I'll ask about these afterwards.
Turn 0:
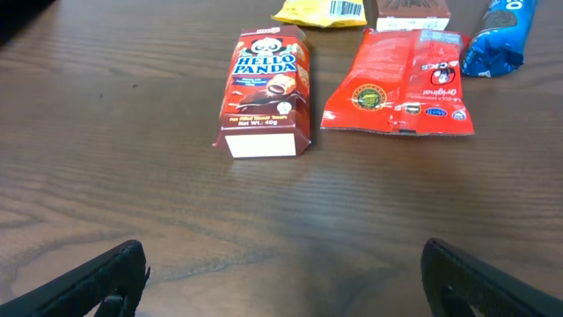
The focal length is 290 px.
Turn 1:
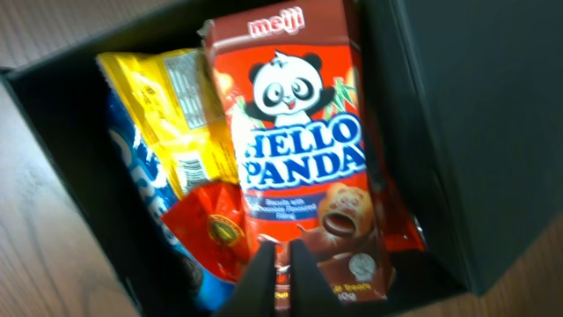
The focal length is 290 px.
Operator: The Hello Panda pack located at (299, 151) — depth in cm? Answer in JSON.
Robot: {"answer_cm": 13.4}
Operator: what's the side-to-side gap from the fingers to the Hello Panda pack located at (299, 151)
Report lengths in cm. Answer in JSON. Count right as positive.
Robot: {"right_cm": 0.9}
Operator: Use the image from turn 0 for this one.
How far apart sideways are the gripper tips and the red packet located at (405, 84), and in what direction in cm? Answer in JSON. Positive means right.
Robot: {"right_cm": 10.3}
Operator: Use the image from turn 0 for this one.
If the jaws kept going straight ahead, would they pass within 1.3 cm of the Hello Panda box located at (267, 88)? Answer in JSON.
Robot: {"answer": false}
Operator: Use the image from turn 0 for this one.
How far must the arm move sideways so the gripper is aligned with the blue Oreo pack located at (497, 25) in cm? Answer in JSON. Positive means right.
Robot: {"right_cm": 20.0}
